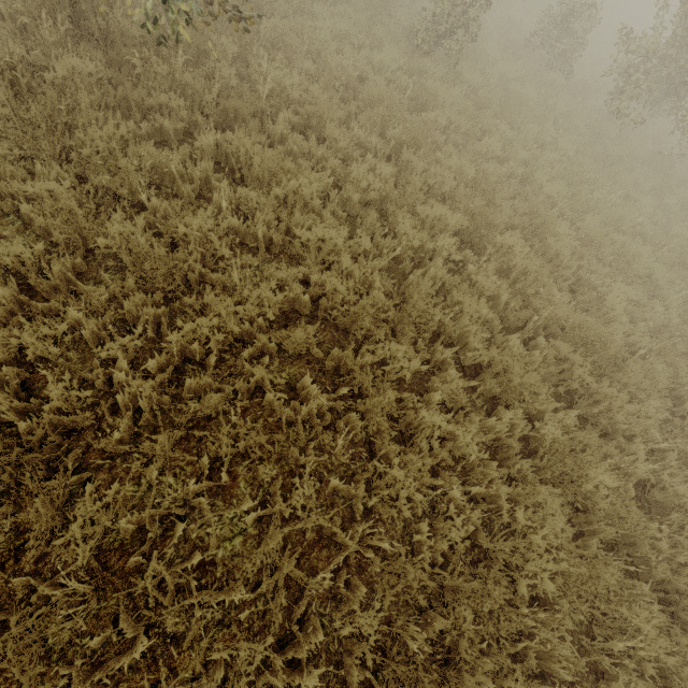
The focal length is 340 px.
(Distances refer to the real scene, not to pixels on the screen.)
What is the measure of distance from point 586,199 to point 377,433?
707 cm

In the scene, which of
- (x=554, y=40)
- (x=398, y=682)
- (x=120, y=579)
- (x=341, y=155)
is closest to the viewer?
(x=120, y=579)

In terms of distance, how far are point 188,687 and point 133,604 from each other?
68cm

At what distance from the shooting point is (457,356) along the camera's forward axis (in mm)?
4629

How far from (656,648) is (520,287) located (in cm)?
416

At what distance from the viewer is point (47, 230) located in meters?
3.55

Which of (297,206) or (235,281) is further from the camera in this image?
(297,206)

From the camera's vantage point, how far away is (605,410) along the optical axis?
4.62m

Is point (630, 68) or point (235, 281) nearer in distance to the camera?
point (235, 281)

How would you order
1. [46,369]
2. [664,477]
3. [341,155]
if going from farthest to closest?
[341,155], [664,477], [46,369]

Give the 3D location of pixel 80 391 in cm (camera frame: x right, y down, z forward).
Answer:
(-233, 42, 304)

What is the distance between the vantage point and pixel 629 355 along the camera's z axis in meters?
5.34

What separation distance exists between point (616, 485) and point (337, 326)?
3647 mm

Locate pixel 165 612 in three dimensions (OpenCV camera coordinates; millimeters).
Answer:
(-1277, 1914, 2455)

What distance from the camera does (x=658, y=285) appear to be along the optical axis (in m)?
6.94

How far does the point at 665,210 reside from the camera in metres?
8.91

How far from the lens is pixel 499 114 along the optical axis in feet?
27.9

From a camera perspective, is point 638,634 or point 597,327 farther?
point 597,327

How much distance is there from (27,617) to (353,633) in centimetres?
231

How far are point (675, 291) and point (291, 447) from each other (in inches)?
320

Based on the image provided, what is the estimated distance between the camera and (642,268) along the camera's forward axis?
20.9 feet

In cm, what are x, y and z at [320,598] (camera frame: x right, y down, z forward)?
(-19, 211, 285)

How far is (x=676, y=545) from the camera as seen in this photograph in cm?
389
